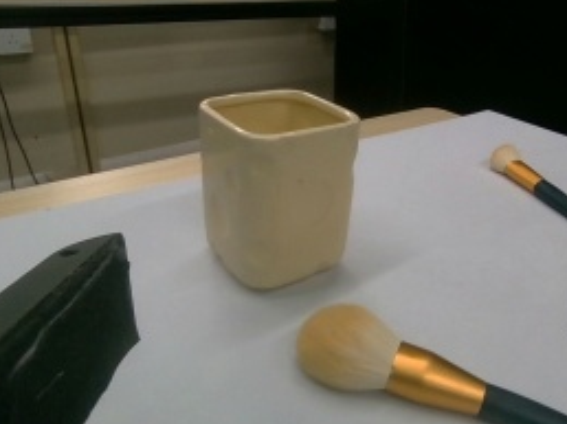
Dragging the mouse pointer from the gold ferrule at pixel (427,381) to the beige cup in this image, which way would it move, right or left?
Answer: Left
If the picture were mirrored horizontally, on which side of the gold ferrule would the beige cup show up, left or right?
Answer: Right
